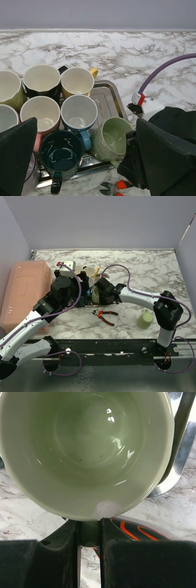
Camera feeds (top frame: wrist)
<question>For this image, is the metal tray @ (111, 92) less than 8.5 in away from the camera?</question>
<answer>No</answer>
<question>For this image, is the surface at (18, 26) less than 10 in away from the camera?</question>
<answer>No</answer>
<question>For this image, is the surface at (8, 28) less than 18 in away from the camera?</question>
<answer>No</answer>
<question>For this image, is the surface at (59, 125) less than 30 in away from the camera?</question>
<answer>Yes</answer>
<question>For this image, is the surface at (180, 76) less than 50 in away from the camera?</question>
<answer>Yes</answer>
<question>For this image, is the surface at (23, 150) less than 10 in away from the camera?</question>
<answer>Yes</answer>
